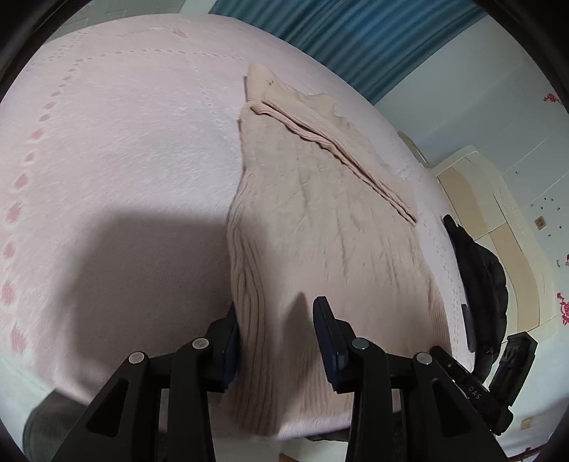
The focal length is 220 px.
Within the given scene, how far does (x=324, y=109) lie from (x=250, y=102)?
0.194 metres

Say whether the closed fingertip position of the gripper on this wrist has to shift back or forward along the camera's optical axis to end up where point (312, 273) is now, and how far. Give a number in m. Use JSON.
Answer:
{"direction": "forward", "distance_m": 0.028}

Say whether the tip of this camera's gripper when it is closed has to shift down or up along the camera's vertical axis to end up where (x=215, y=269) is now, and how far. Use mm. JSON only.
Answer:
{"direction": "up", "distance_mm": 22}

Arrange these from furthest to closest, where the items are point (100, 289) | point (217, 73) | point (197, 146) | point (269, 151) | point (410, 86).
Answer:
point (410, 86) → point (217, 73) → point (269, 151) → point (197, 146) → point (100, 289)

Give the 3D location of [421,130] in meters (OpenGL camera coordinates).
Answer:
(1.566, 1.301, -1.818)

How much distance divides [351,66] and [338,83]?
1.076 m

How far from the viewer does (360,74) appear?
1507 millimetres

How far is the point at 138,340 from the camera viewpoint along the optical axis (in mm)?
80

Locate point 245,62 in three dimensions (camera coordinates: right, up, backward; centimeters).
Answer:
(-7.4, 38.6, -33.4)

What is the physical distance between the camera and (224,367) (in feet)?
0.222

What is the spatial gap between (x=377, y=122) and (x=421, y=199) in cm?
49.7

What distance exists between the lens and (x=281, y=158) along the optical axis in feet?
0.664

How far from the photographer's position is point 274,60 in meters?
0.459

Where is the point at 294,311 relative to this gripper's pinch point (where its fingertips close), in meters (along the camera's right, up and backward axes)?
(0.009, -0.007, -0.006)

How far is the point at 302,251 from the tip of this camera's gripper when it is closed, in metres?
0.048

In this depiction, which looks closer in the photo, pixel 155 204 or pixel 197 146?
pixel 155 204

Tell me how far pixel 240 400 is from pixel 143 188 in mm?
137

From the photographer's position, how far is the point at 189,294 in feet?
0.346

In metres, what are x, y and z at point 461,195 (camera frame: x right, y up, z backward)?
(1.471, 0.417, -1.298)

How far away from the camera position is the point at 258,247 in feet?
0.459

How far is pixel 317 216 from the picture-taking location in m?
0.191

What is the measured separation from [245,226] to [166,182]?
62 mm

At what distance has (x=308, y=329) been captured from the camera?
135 mm

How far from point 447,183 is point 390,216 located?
1.815 metres

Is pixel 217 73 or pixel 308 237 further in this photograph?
pixel 217 73

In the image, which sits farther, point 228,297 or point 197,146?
point 197,146

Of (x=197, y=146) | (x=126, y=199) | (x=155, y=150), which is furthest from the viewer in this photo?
(x=197, y=146)
